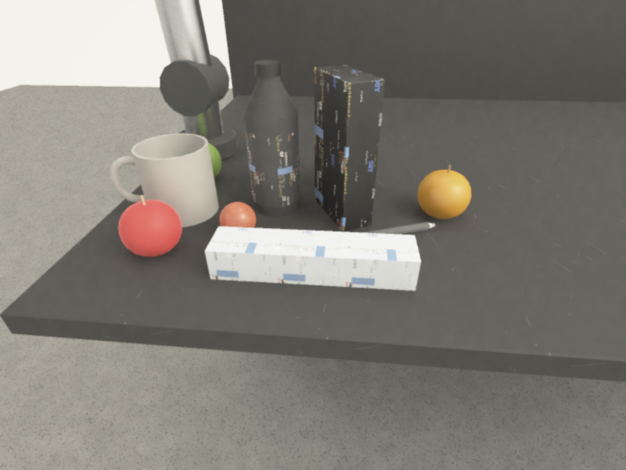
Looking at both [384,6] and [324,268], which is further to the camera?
[384,6]

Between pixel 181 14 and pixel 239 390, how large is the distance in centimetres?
110.1

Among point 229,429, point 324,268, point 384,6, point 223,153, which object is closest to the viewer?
point 324,268

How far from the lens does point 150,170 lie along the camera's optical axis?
435mm

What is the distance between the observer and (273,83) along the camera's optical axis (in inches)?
16.69

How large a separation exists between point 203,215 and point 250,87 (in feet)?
2.185

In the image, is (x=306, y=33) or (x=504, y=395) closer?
(x=306, y=33)

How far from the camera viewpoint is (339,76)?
0.395 meters

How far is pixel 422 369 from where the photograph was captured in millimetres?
1316

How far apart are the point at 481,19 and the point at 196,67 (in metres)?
0.713

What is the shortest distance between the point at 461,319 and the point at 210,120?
1.651ft

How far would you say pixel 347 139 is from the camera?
1.312ft

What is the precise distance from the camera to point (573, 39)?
894mm

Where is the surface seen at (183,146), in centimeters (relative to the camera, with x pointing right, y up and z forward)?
(-17.6, 12.1, 50.7)

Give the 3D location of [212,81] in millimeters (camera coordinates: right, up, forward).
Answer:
(-159, 242, 590)

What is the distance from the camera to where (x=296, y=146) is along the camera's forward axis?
46.5 centimetres

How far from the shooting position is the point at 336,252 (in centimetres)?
36.7
